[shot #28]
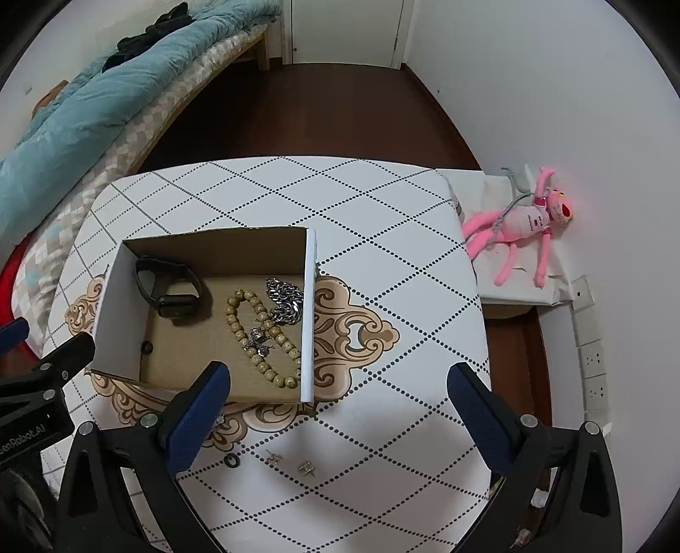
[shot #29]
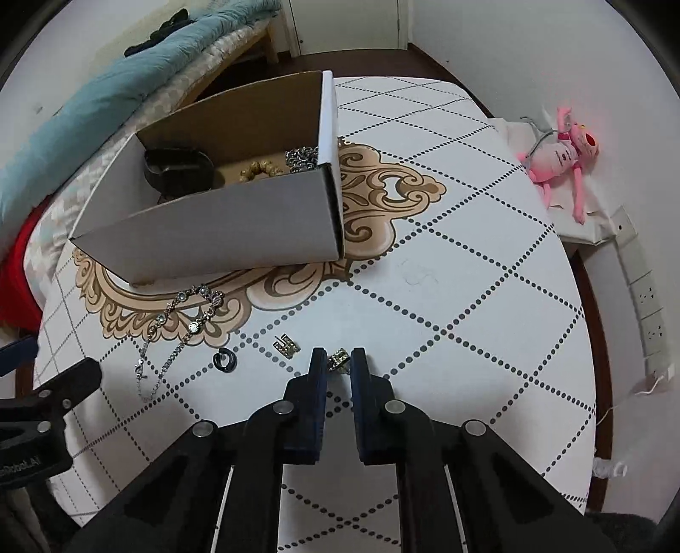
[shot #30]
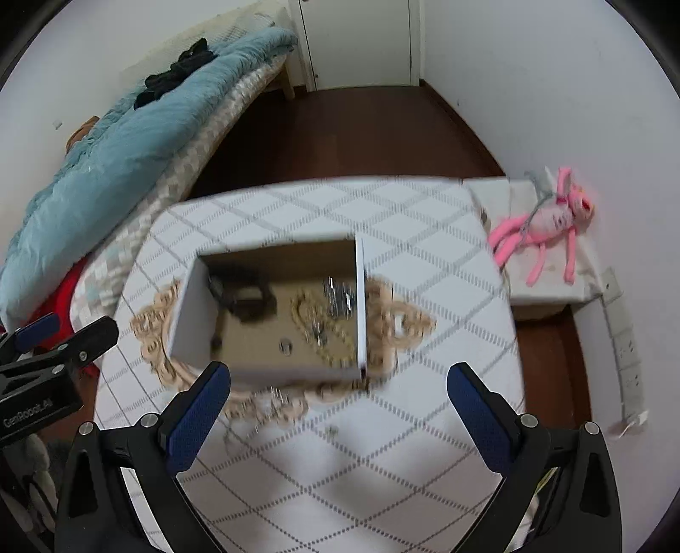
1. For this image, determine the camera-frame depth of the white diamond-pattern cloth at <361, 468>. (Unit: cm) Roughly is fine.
20 centimeters
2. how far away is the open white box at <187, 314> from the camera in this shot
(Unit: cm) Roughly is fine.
23 centimeters
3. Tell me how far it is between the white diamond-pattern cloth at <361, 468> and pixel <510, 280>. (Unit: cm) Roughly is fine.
54 centimeters
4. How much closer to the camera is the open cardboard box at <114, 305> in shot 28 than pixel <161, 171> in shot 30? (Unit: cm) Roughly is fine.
30 centimeters
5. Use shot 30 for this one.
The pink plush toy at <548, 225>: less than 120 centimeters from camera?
yes
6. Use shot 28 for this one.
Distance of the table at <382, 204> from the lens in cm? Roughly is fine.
29 centimeters
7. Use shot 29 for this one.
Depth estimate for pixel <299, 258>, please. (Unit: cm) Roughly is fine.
15 centimeters
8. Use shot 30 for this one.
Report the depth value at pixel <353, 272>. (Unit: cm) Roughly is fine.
29 centimeters
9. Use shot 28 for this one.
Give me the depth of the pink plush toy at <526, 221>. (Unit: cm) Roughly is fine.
54 centimeters
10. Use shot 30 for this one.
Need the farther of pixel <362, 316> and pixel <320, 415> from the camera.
pixel <320, 415>
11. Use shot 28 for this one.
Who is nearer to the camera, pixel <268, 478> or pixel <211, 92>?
pixel <268, 478>
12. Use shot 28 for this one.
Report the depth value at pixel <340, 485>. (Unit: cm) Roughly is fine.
17 centimeters
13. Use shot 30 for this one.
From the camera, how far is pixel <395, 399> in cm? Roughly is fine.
23 centimeters
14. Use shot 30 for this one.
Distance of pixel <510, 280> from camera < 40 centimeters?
no
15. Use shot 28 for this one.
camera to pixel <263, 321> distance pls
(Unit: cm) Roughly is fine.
22 centimeters
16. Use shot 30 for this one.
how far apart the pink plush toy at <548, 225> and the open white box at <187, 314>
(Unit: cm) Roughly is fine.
80 centimeters
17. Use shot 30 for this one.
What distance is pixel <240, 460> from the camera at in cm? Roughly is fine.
21 centimeters
